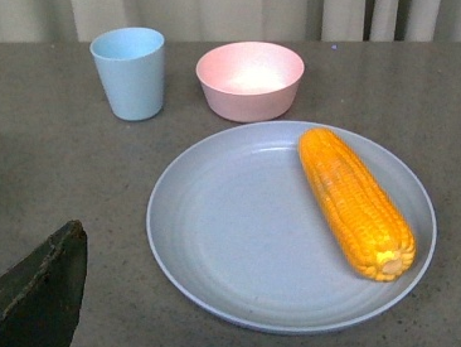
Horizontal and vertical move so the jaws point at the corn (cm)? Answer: right: 7.5 centimeters and down: 17.2 centimeters
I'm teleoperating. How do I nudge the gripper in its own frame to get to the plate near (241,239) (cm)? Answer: left: 1.7 centimeters, down: 21.2 centimeters and forward: 22.1 centimeters
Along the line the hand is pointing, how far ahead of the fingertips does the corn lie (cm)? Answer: 18.6 centimeters
